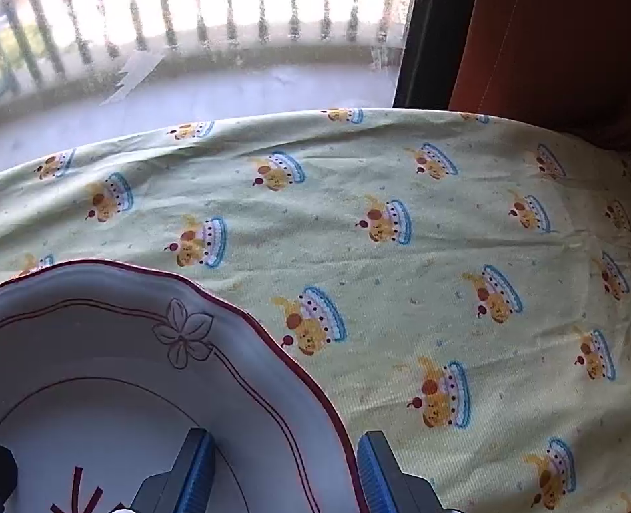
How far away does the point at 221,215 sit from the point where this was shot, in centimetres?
25
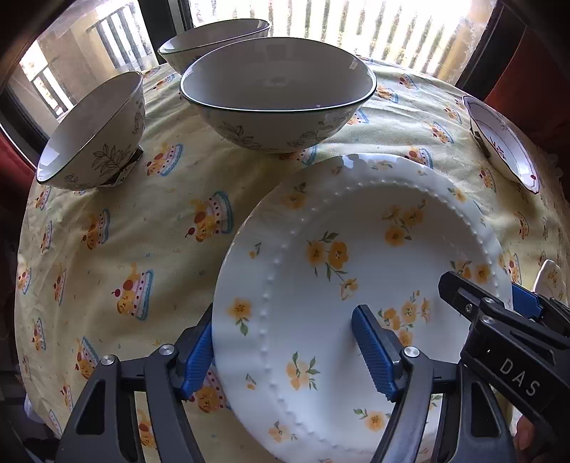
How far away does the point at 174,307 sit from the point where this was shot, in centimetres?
12
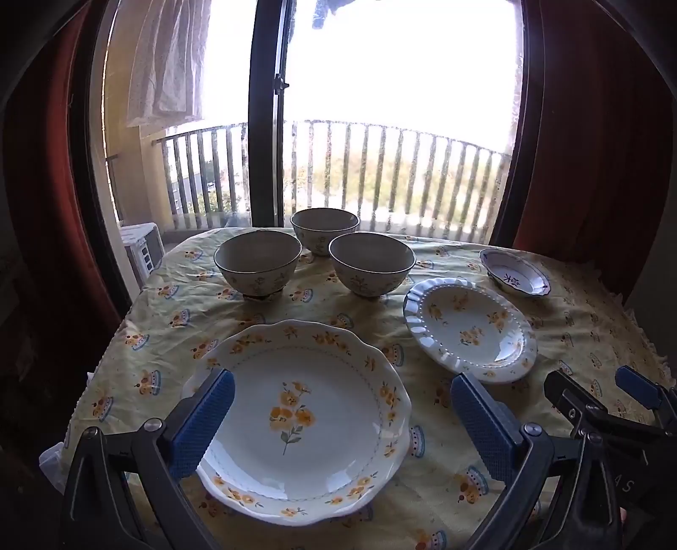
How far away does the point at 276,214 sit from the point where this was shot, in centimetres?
71
